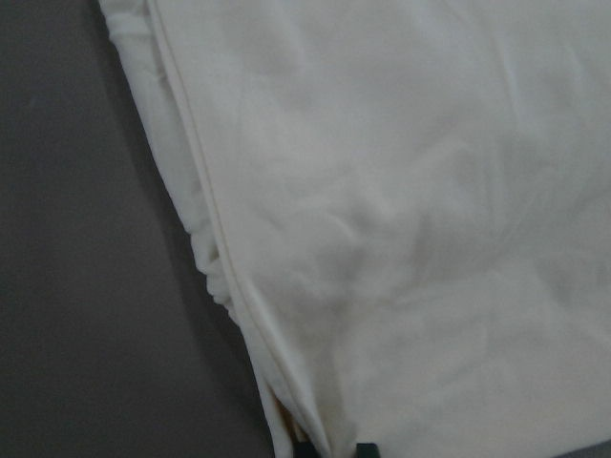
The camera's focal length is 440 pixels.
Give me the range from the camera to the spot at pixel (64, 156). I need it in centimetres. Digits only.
16.2
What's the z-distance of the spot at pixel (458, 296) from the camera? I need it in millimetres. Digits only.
169
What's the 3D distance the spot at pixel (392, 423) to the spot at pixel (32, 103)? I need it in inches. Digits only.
6.9
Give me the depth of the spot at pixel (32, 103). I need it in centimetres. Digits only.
16.3
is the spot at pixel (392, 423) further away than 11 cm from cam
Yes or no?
Yes.
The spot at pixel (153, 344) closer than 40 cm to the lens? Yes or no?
Yes.
